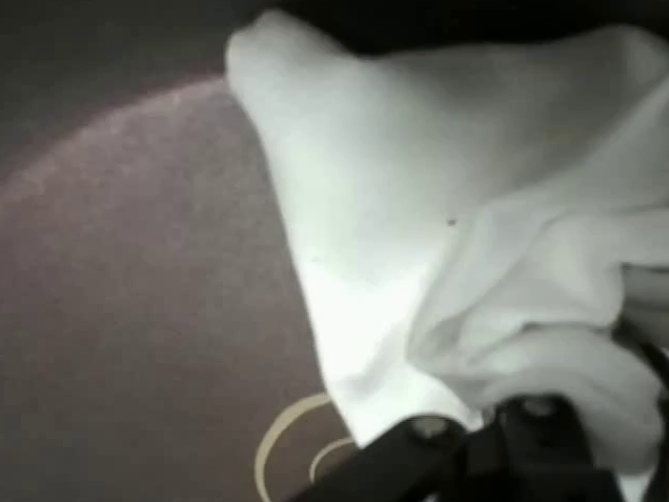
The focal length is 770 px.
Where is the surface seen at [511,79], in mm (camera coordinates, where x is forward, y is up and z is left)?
(152, 34, -35)

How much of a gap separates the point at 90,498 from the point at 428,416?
13.8cm

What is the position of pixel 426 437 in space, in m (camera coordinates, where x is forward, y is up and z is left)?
(0.115, -0.028, -0.014)

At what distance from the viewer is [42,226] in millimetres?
185

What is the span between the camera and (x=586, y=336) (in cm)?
13.8

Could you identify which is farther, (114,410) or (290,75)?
(114,410)

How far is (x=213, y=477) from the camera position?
0.215 metres

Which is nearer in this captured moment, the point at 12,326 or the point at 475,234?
the point at 475,234

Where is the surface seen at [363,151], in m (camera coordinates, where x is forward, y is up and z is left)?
(0.154, 0.020, -0.006)

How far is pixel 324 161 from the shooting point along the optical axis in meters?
0.156

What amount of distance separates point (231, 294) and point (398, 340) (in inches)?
1.83

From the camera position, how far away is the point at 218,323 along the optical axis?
193 millimetres

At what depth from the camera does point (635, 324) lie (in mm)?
150

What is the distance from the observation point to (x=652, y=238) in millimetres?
142

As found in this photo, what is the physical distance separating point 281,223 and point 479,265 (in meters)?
0.053

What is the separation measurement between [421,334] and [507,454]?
0.125ft

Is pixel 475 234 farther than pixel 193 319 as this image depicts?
No

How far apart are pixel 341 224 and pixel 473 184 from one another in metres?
0.028

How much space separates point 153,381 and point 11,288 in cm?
4.0

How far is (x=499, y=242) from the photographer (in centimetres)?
14.6

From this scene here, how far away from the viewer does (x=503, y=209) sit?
0.476 feet
